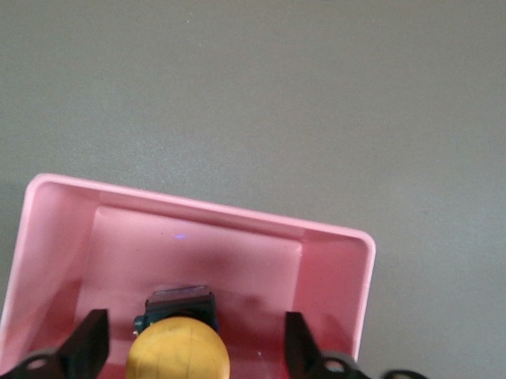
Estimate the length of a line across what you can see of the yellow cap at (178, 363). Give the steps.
True size ≈ 3.7 cm
Endpoints: (127, 363), (228, 363)
Size in pixels = 228 - 127 = 101 px
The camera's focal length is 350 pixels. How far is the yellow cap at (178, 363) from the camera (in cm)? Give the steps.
Depth = focal length · true size / size in pixels = 350 · 3.7 / 101 = 12.8 cm
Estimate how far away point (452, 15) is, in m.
0.229
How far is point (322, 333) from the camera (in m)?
0.173
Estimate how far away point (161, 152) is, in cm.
20.9
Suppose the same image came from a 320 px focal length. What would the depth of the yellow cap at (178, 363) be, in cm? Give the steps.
Depth = focal length · true size / size in pixels = 320 · 3.7 / 101 = 11.7 cm
